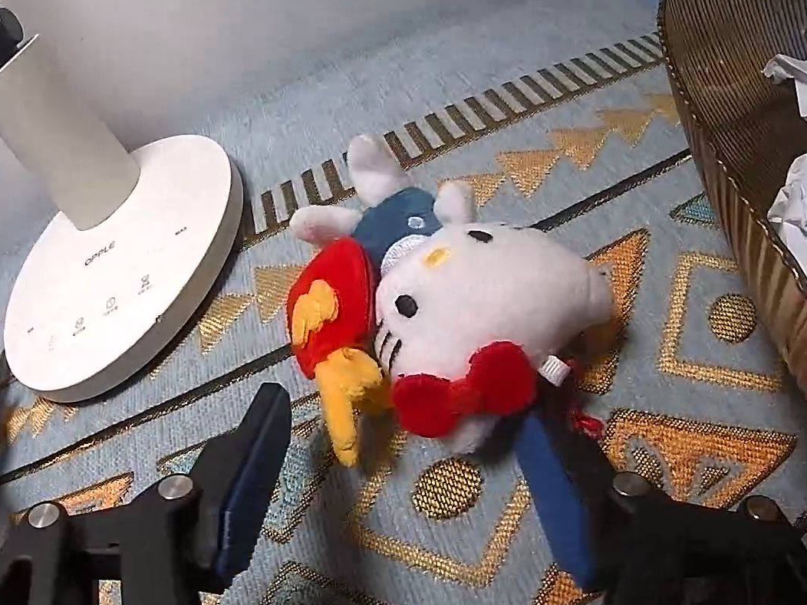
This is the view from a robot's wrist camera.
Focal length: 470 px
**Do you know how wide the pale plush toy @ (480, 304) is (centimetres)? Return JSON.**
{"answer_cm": 4.9}

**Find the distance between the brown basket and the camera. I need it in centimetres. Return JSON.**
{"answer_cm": 12.0}

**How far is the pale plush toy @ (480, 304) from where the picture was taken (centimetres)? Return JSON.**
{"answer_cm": 10.1}

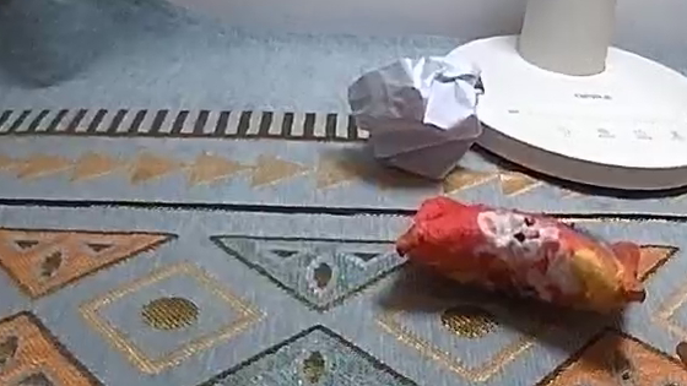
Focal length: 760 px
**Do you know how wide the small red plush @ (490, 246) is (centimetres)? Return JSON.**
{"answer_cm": 2.6}

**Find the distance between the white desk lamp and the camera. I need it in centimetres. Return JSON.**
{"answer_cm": 35.4}

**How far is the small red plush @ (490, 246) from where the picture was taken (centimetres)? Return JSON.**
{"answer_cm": 23.9}

